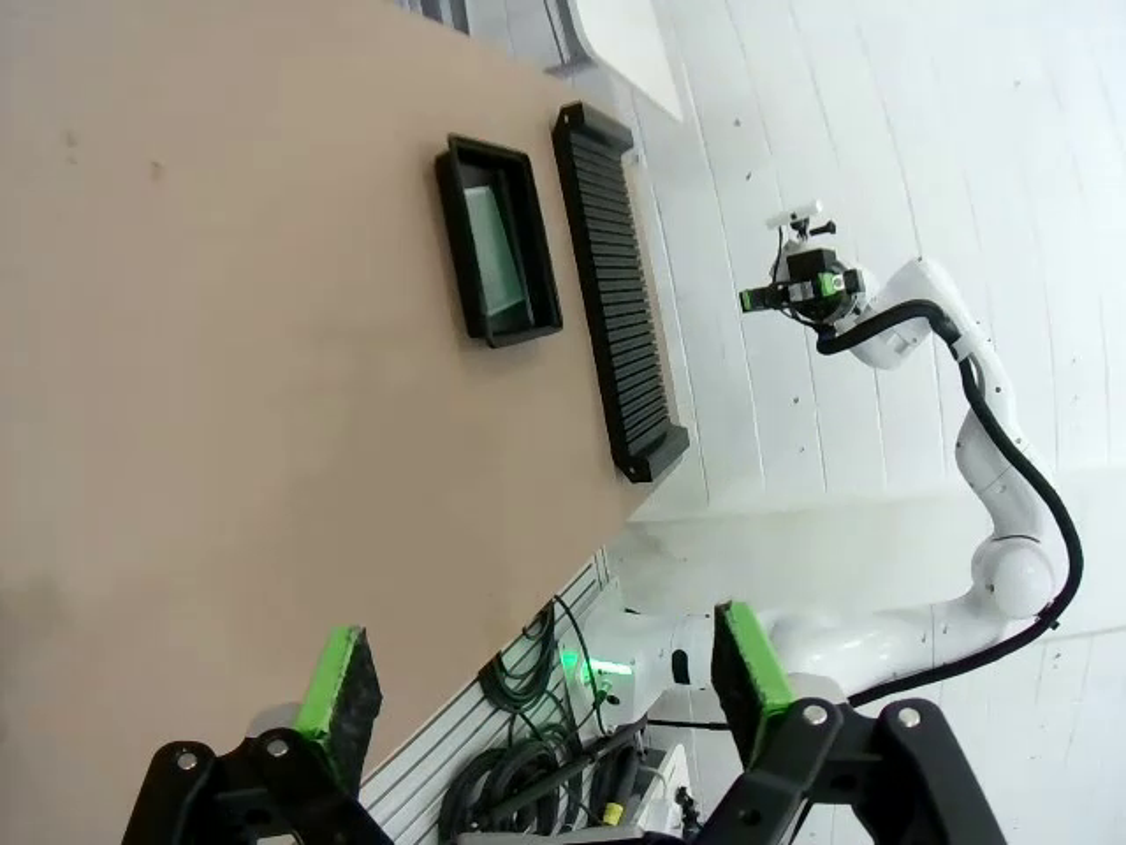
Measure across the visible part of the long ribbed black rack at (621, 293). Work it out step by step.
Physical size ≈ 47.0 cm
Edge pixels: (585, 105), (656, 479)
Size in the image = √((656 − 585)² + (479 − 105)²) = 381 px
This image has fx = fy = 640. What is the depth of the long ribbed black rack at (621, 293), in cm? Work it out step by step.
Depth = focal length × physical size ÷ size in the image = 640 × 47.0 ÷ 381 = 79.0 cm
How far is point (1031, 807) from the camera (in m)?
1.671
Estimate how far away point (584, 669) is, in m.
0.909
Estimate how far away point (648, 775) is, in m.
1.064
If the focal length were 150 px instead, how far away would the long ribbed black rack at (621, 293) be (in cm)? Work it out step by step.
Depth = focal length × physical size ÷ size in the image = 150 × 47.0 ÷ 381 = 18.5 cm
